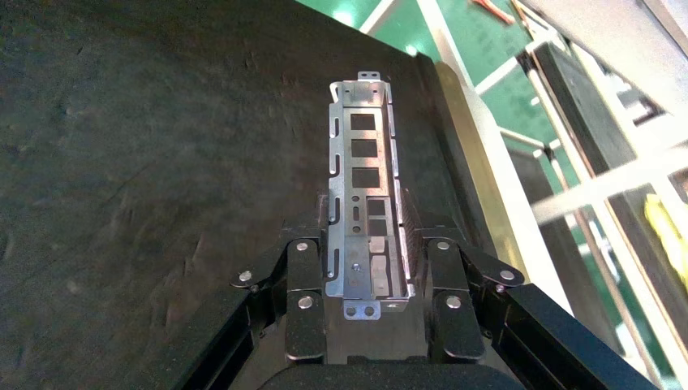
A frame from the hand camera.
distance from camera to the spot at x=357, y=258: 14.4 cm
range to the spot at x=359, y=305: 13.4 cm
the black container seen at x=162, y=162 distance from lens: 19.1 cm
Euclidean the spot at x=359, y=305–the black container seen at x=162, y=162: 13.3 cm
